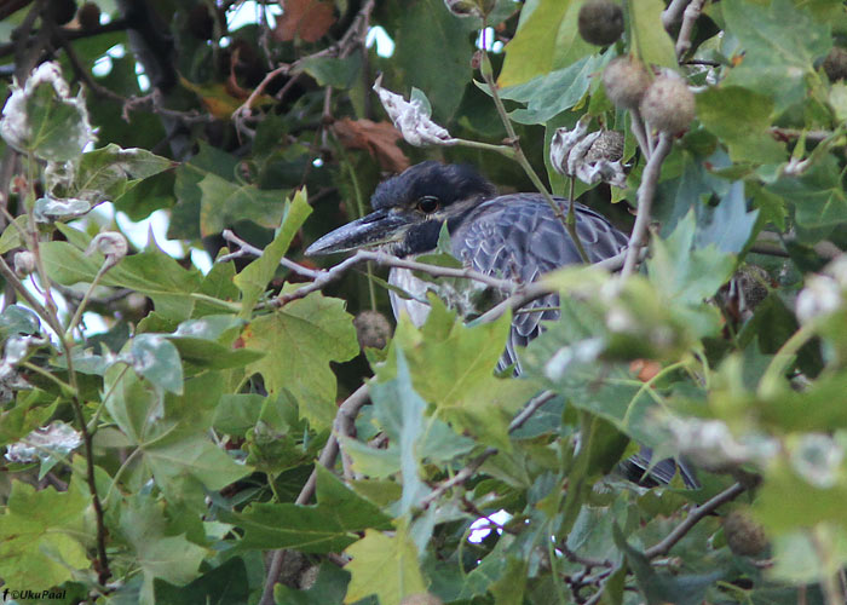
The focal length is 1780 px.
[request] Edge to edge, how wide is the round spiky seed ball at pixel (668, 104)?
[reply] I'd say 1.3 in.
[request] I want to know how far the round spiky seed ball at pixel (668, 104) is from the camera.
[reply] Maybe 41.2 in.
